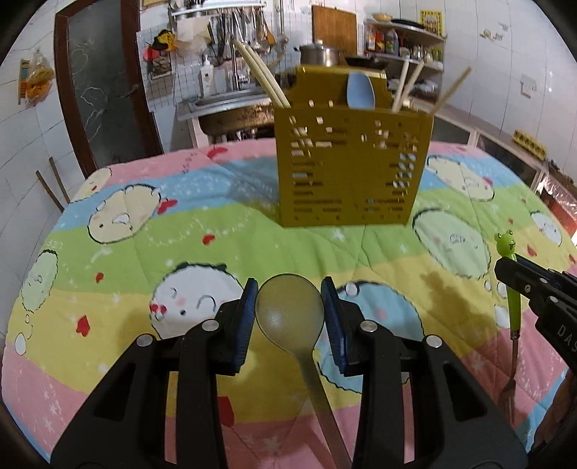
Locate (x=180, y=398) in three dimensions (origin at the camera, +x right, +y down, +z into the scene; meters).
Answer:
(-0.029, 0.045, 0.042)

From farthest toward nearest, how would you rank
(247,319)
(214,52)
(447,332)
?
(214,52) → (447,332) → (247,319)

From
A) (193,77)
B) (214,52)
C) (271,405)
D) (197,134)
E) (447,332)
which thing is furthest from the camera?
(193,77)

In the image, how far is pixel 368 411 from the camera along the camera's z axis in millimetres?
42

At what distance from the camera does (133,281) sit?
185mm

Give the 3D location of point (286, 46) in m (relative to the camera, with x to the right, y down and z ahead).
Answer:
(-0.012, -1.257, 1.151)

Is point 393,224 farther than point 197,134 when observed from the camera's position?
No

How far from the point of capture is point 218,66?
1079 mm

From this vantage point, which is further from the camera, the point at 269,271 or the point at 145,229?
the point at 145,229

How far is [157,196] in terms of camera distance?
29.2cm

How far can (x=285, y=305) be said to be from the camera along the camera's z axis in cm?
11.0

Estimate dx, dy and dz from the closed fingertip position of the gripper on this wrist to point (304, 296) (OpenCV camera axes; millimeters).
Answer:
(8, -1, -20)

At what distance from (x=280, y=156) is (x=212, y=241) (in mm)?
113

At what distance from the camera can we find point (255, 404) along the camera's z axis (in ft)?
0.380

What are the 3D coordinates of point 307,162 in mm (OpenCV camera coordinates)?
(17, -61, 195)

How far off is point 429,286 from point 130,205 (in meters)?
0.400

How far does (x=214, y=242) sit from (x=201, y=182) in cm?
12.9

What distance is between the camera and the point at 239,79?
118.3 cm

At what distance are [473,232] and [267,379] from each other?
293 mm

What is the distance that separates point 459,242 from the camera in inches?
8.24

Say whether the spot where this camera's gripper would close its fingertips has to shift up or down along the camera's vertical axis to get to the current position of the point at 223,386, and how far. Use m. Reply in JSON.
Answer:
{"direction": "down", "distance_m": 0.076}

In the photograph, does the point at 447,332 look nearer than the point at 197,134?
Yes

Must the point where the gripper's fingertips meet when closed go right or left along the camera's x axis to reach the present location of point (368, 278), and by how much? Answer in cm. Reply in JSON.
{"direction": "right", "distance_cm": 7.2}

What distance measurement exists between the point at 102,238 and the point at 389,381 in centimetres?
33.6

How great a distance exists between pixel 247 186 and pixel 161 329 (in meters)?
0.208

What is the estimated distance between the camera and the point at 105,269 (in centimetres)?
19.1

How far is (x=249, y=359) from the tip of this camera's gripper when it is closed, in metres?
0.067
